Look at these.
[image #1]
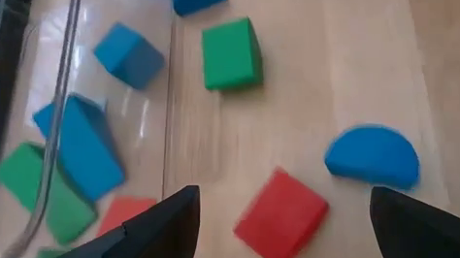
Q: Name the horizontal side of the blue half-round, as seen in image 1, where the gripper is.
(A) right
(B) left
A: B
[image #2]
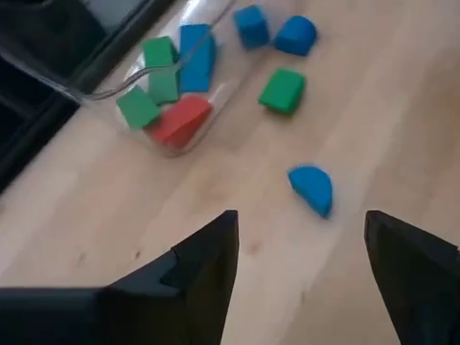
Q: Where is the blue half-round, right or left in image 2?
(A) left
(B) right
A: B
